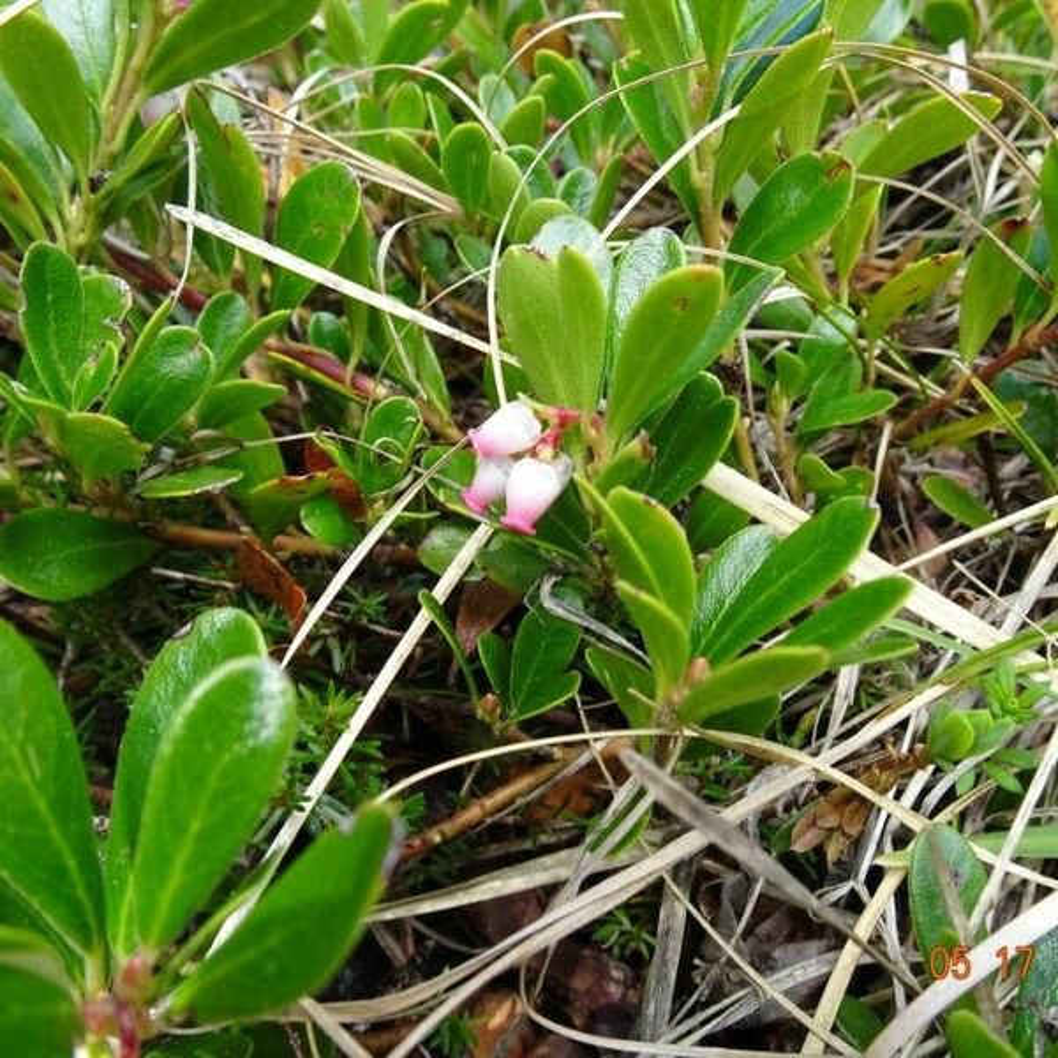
Question: Which is at a greater distance from the camera, the flower cluster @ (517, 473) or the oval green leaf @ (207, 792)?
Answer: the flower cluster

Question: Hey, which is nearer the camera, the green leaf @ (152, 729) or the dry grass blade @ (355, 730)?
Answer: the green leaf

Question: Before I pick it up, is the oval green leaf @ (207, 792) wider than 0.018 m? Reply YES or NO.
Answer: NO

Question: What's the z-distance of the brown twig @ (496, 803) from the camera?
Answer: 0.156 m

Question: The green leaf @ (152, 729) length?
Answer: 0.026 m

